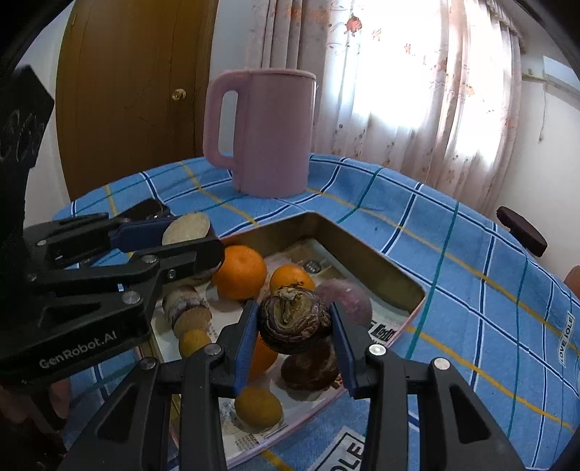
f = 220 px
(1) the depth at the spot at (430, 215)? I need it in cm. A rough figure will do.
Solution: Approximately 30 centimetres.
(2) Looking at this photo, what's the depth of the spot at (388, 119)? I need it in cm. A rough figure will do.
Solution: Approximately 94 centimetres.
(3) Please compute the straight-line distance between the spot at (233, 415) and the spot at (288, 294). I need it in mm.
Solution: Approximately 91 millimetres.
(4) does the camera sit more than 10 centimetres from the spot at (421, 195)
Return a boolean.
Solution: True
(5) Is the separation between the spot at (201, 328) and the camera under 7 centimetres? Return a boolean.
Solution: False
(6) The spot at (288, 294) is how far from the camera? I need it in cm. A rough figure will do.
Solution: Approximately 11 centimetres.
